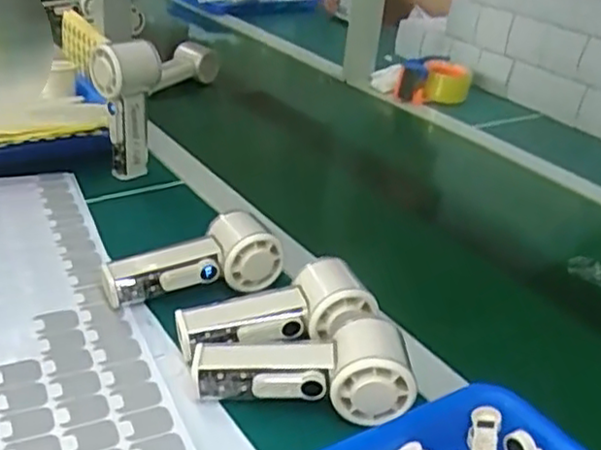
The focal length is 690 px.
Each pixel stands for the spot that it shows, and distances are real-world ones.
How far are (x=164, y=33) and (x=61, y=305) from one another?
5.235ft

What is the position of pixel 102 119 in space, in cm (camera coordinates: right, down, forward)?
(-23.6, -12.6, 81.0)

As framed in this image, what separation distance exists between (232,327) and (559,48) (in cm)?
80.9

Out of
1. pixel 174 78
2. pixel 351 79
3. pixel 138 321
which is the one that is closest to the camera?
pixel 138 321

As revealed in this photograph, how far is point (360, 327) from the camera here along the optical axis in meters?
0.507

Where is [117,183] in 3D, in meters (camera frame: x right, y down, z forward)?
(-0.209, -0.047, 0.778)

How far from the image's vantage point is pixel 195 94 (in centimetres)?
111.4

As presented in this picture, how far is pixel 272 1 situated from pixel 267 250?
117.1 centimetres

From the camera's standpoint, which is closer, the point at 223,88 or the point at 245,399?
the point at 245,399

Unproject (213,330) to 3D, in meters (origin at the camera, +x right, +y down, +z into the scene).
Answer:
(-0.067, 0.080, 0.521)

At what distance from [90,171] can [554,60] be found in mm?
741

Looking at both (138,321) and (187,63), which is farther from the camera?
(187,63)

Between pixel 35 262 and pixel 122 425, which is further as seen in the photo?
pixel 35 262

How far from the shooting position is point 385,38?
1.303m

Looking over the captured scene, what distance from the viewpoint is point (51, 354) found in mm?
516

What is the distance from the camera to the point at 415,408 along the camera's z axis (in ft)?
1.550

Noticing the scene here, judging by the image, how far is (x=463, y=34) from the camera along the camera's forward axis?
1251mm

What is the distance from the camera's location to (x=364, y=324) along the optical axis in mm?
506

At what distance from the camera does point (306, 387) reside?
0.479m

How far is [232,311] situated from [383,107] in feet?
2.299

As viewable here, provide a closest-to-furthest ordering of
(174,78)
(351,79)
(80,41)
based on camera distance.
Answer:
(80,41) < (174,78) < (351,79)

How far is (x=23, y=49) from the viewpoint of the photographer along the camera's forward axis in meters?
1.092

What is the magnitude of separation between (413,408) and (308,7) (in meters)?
1.351
